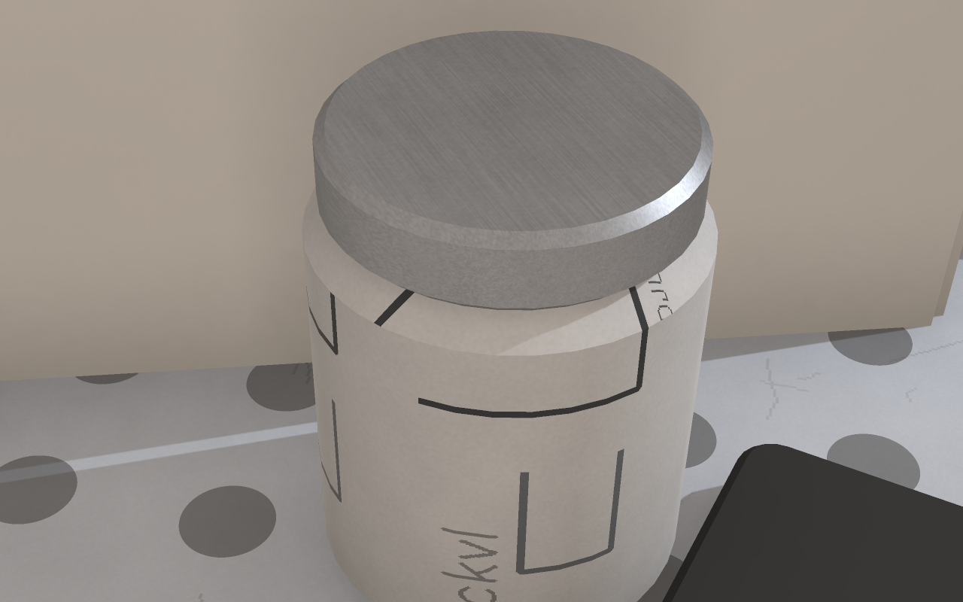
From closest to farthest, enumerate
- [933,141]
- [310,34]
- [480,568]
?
[480,568], [310,34], [933,141]

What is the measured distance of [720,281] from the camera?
332 mm

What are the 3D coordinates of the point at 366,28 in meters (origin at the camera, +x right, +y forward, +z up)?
(-0.023, 0.282, 0.054)

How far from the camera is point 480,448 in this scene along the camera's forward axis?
233 millimetres

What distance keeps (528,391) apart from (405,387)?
0.020 m

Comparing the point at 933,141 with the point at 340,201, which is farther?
the point at 933,141

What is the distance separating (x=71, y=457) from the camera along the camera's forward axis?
1.014ft

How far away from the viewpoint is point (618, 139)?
23.1cm

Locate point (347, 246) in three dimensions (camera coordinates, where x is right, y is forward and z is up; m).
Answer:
(-0.021, 0.227, 0.009)

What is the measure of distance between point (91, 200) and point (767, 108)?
0.143 m

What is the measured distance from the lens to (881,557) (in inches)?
10.81

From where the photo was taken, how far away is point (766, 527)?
28.0 centimetres

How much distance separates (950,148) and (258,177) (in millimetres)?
151

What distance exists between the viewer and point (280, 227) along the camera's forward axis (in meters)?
0.310

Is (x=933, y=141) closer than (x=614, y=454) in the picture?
No

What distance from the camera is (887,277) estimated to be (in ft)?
1.105

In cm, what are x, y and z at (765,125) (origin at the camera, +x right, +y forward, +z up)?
(6.1, 30.6, 3.7)

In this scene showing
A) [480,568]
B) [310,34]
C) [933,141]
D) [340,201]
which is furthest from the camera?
[933,141]

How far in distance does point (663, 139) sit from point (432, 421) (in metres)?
0.059

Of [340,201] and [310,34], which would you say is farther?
[310,34]

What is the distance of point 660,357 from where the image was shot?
0.233 m

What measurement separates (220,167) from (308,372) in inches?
2.25

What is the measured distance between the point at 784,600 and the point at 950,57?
0.392 feet
